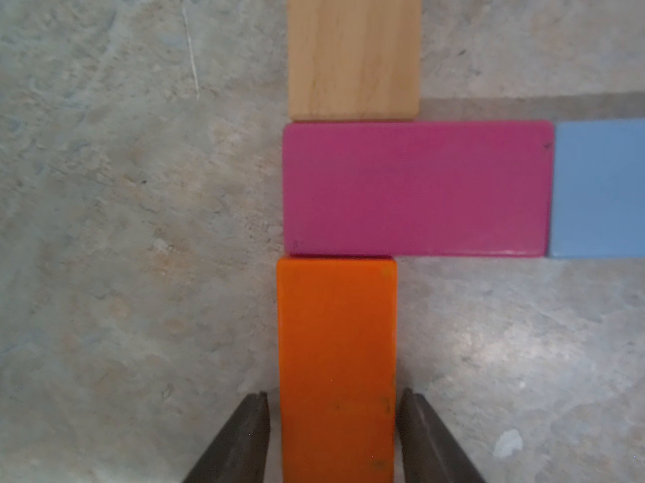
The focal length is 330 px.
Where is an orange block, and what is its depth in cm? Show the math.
Pixel: (335, 294)
Edge pixels: (280, 378), (394, 378)
Span in pixels = 394 - 280 = 114 px
Actual span ≈ 2.8 cm
Depth = focal length · actual span / span in pixels = 330 · 2.8 / 114 = 8.1 cm
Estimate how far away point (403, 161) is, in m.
0.08
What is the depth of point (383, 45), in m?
0.08
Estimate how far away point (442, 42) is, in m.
0.08
